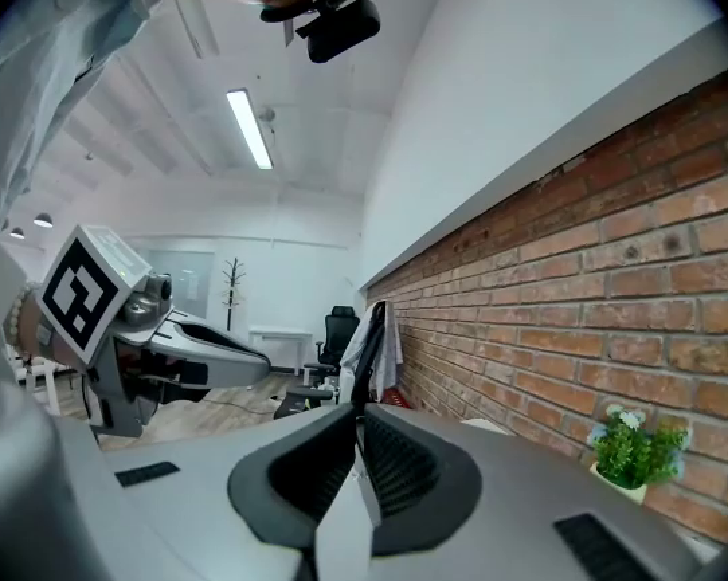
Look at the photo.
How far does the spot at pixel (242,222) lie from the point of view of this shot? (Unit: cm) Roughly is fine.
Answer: 301 centimeters
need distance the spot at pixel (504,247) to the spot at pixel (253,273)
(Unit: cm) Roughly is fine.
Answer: 322 centimeters
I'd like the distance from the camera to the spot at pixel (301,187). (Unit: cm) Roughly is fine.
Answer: 328 centimeters
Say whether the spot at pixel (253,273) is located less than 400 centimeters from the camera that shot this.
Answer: Yes
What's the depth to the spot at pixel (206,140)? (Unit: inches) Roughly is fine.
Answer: 85 inches
